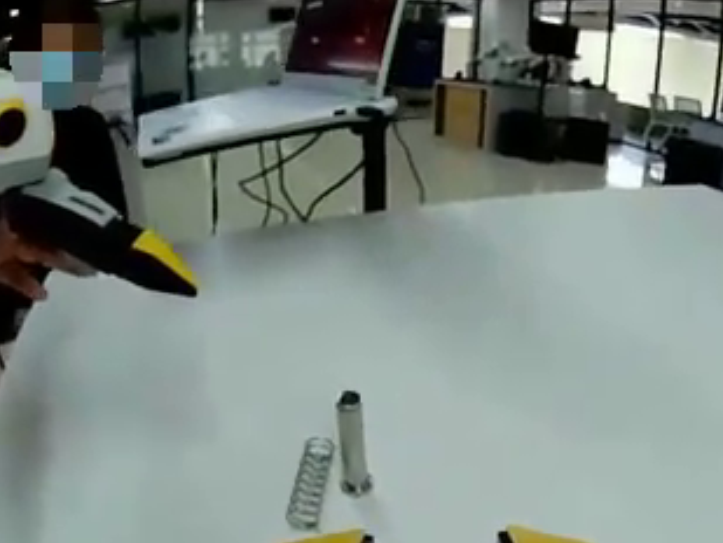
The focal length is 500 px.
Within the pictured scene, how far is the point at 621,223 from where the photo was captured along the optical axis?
62.8 centimetres

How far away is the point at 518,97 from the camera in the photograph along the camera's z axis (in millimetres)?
4636

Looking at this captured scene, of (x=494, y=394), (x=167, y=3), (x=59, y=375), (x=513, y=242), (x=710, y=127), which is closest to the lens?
(x=494, y=394)

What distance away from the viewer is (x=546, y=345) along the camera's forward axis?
34.9 cm

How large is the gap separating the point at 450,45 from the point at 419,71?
0.536 m

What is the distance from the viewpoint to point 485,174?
4161 mm

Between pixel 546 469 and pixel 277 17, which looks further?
pixel 277 17

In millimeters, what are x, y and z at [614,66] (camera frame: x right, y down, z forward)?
(2970, -2577, 5118)

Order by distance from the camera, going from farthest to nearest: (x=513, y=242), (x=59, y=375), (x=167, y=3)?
1. (x=167, y=3)
2. (x=513, y=242)
3. (x=59, y=375)

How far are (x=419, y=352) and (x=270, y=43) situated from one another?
5688mm

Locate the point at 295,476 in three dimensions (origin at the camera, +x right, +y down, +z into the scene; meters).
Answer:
(-0.036, 0.106, 0.242)

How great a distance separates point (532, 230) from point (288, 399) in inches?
15.95

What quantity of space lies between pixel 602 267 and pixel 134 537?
48.0 centimetres

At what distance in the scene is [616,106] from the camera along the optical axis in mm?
5066

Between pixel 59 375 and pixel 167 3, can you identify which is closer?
pixel 59 375

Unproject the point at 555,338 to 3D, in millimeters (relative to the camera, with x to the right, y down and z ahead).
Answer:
(149, 50, 359)

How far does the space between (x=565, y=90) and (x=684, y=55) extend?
65.76 inches

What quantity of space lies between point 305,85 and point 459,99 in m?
4.586

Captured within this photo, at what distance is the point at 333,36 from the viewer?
58.9 centimetres

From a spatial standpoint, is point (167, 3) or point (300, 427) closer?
point (300, 427)

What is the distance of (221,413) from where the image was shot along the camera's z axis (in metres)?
0.293

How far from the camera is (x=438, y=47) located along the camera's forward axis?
549.2 cm

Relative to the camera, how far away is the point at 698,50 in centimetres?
431.4
